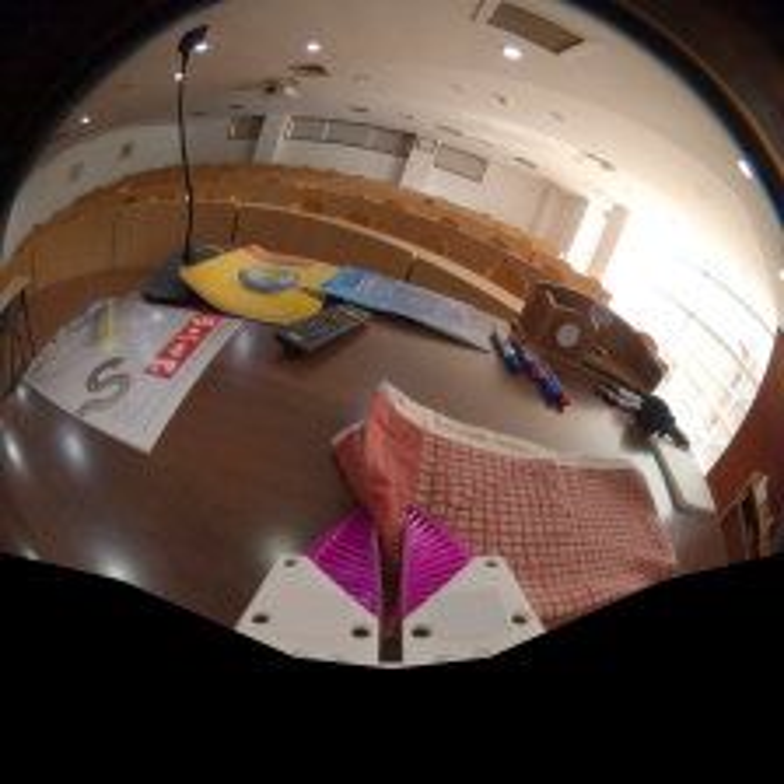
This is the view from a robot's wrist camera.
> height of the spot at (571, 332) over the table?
Its height is 6.8 centimetres.
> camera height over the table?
It's 18.7 centimetres up.
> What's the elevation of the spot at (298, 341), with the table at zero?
Its height is 2.0 centimetres.
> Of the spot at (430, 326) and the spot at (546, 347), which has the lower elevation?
It's the spot at (430, 326).
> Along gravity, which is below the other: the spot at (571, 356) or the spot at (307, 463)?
The spot at (307, 463) is lower.
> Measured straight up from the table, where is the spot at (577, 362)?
Its height is 1.8 centimetres.
